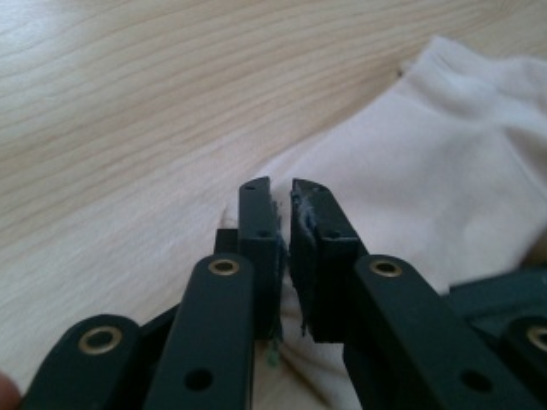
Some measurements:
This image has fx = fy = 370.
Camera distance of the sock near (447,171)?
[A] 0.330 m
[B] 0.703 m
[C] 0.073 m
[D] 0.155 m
D
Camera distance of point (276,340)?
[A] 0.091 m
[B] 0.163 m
A
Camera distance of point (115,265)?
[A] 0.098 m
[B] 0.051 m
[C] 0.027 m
A
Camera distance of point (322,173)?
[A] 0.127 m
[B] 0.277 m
A
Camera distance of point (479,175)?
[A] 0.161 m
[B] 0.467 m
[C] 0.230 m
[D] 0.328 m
A
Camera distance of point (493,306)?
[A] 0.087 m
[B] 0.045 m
A
